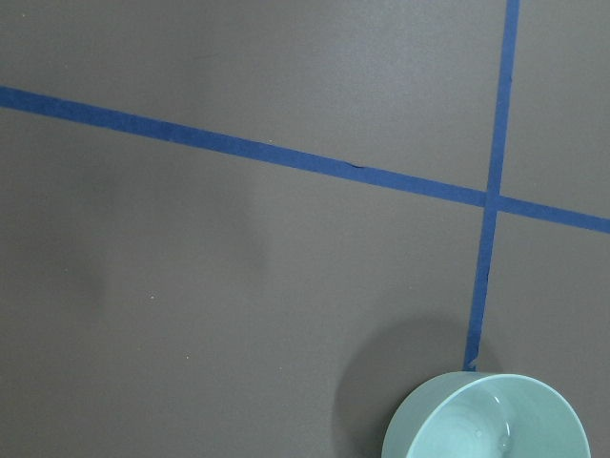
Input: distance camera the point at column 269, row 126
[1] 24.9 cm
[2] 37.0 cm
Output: [1]
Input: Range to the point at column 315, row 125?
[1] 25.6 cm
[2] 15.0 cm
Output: [1]
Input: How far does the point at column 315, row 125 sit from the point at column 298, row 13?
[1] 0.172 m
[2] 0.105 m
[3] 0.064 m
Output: [3]
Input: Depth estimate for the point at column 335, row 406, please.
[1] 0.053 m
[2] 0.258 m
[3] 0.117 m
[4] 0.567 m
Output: [2]
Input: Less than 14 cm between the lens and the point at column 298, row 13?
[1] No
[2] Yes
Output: [1]
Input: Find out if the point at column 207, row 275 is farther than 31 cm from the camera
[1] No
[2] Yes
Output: [1]
